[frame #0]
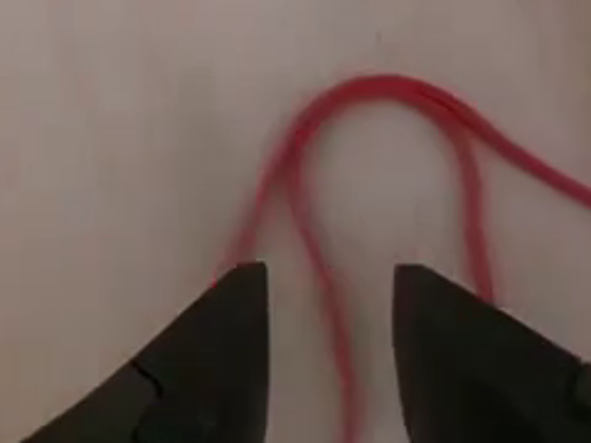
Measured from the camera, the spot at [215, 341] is 0.081 m away.
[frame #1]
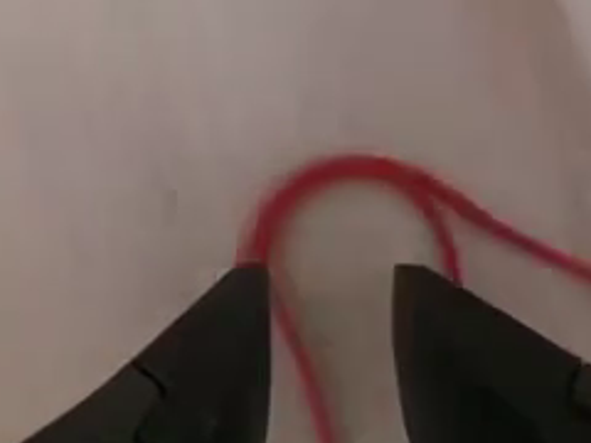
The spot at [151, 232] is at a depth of 0.117 m.
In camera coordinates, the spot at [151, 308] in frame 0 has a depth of 0.117 m.
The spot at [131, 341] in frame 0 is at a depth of 0.117 m.
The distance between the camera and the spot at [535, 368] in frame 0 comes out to 0.075 m.
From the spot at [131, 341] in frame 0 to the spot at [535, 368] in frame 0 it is 0.062 m.
